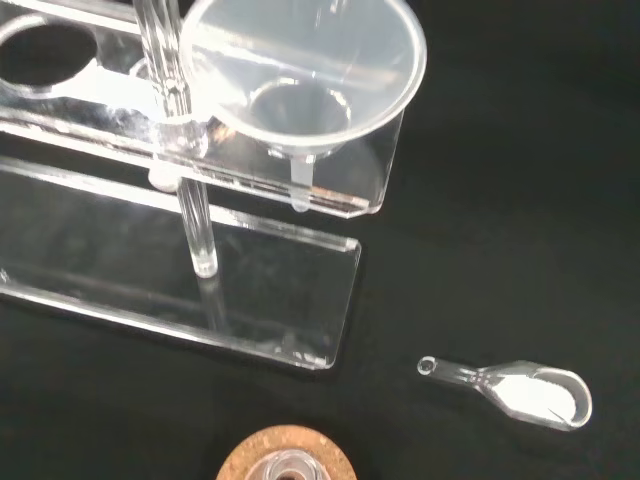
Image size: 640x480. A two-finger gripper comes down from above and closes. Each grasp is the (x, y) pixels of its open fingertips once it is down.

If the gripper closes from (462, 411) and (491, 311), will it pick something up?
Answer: No

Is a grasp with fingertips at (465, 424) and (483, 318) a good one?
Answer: No

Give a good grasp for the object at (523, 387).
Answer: [[527, 423], [550, 354]]

